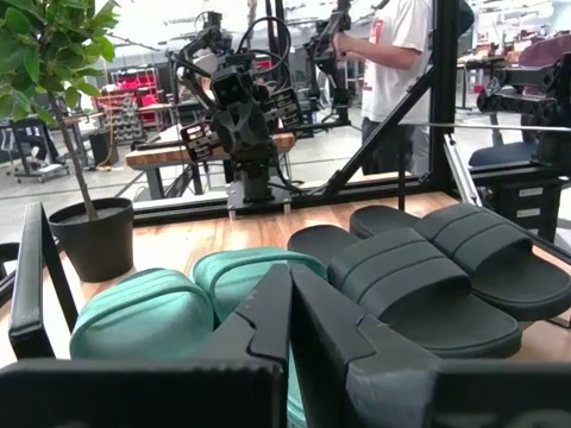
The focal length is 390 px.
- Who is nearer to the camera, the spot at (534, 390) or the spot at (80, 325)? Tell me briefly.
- the spot at (534, 390)
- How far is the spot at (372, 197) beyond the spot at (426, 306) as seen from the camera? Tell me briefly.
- 19.3 in more distance.
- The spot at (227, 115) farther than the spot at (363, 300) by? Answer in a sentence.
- My estimate is 12.4 in.
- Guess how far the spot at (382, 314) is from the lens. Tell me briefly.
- Around 10.7 in.
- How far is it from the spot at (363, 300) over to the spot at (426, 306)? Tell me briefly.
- 1.9 in
